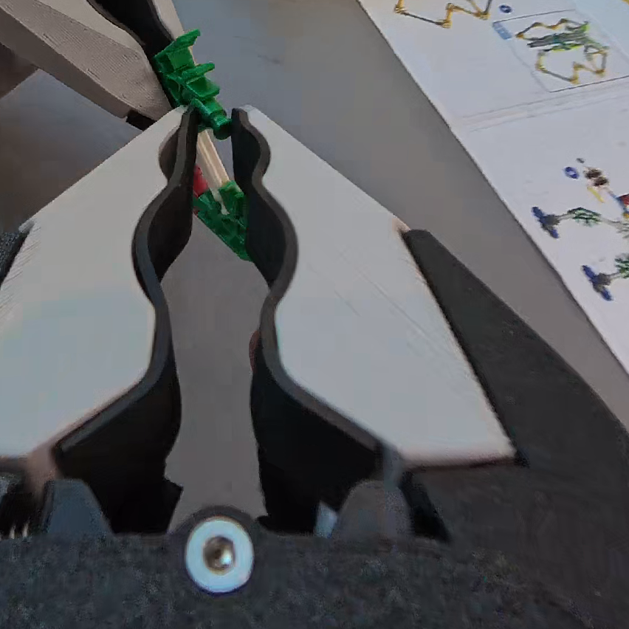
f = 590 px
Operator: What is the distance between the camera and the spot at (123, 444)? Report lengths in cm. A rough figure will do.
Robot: Its depth is about 7 cm.
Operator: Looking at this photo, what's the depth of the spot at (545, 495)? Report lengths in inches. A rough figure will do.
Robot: It's 3 in away.
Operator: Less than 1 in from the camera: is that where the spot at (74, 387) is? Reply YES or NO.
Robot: NO.
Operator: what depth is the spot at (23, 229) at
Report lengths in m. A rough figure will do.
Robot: That's 0.09 m.
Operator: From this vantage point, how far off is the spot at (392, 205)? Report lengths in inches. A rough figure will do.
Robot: Maybe 10 in.
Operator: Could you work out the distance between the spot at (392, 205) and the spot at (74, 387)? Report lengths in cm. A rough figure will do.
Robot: 21 cm or so.
